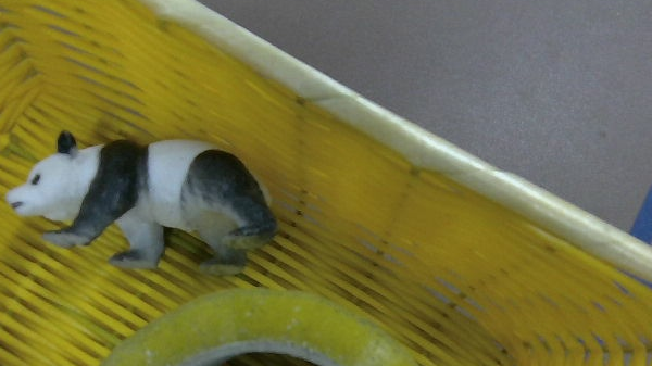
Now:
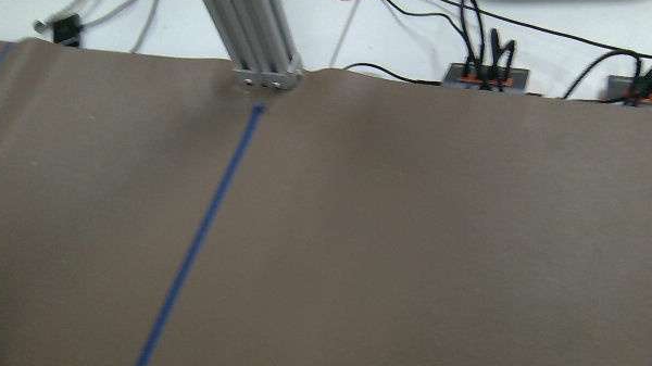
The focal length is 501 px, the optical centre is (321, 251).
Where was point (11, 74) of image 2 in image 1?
out of view
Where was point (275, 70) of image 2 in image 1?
out of view
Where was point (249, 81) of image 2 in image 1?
out of view
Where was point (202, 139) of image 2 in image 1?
out of view
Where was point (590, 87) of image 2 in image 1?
out of view
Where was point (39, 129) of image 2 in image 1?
out of view
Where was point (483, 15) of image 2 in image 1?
out of view
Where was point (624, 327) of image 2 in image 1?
out of view
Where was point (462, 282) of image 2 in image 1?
out of view
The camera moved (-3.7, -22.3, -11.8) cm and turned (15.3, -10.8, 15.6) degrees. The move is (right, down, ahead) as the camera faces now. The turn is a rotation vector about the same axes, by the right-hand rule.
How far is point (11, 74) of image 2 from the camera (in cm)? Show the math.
In image 1: out of view, so can't triangulate
Estimated depth ≈ 64.4 cm
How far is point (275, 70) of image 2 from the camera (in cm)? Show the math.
In image 1: out of view, so can't triangulate
Estimated depth ≈ 50.9 cm
